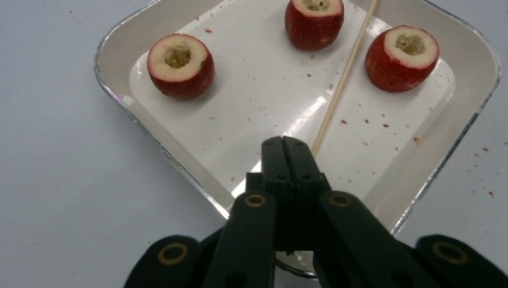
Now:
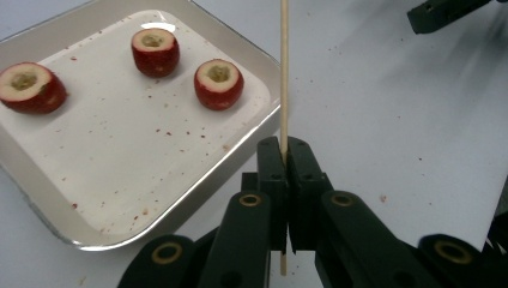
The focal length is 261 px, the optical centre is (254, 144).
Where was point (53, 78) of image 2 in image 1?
[208, 53]
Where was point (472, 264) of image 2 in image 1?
on the gripper
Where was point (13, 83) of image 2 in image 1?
[166, 60]
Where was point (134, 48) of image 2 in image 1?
[298, 13]
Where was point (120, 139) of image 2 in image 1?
[287, 129]
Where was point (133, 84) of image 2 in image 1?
[285, 60]
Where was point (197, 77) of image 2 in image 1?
[384, 48]
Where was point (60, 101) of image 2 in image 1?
[209, 82]
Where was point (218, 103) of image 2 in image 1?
[409, 83]
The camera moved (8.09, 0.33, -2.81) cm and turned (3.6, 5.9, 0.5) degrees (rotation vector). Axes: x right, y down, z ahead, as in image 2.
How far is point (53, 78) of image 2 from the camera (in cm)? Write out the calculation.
Same point in image 1: (208, 53)
Lens distortion: small
Without the rotation = (208, 53) rotated by (-3.6, -5.9, -0.5) degrees = (180, 70)
Disparity in x = 180 − 53 = 127 px
Pixels from centre = 180 − 254 = -74 px
Depth = (focal length × move right − pixels from centre × move ahead) ÷ disparity = (261 × 8.09 − (-74) × (-2.81)) ÷ 127 = (2111.49 − 207.94) ÷ 127 = 1903.55 ÷ 127 = 15.0 cm
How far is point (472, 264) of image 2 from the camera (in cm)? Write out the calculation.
Same point in image 1: it moves with the camera, so can't triangulate
Depth by eye ≈ 5.2 cm
